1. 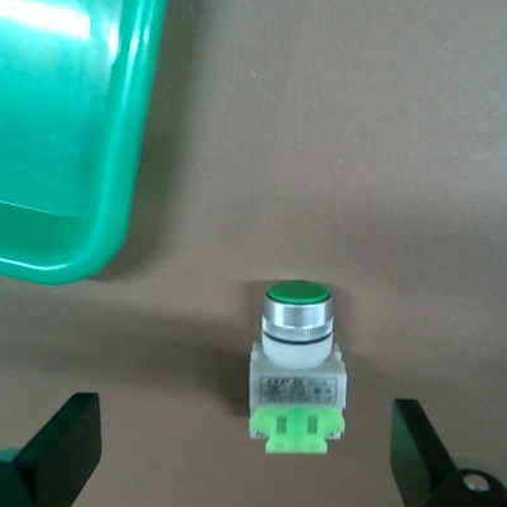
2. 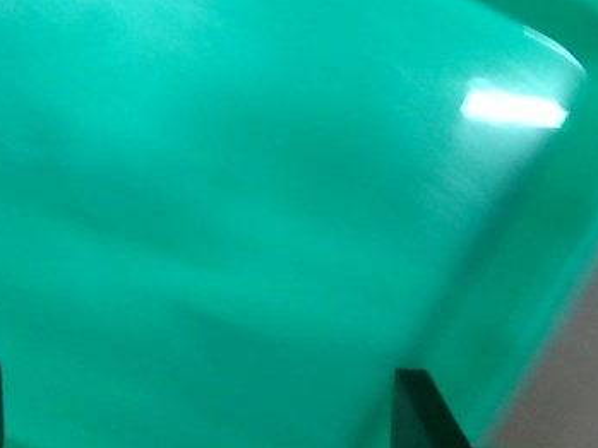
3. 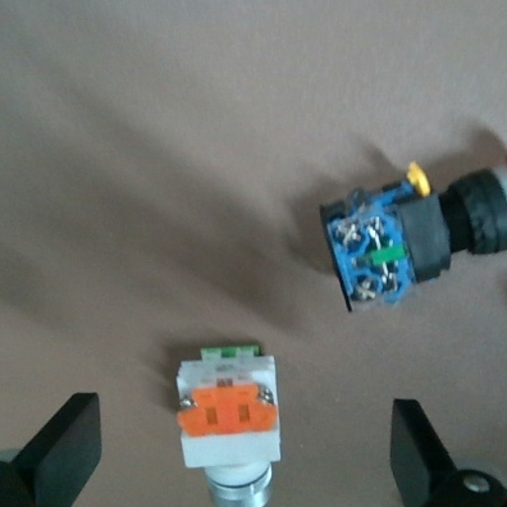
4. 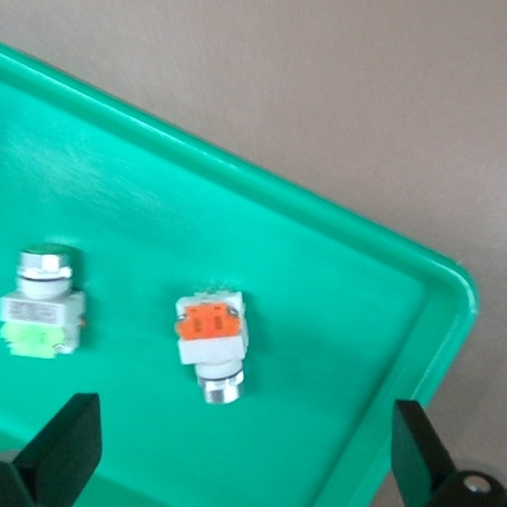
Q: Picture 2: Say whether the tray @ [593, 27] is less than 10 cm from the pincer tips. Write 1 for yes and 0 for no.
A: 0
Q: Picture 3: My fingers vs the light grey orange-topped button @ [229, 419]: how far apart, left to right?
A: Left: 0.7 cm
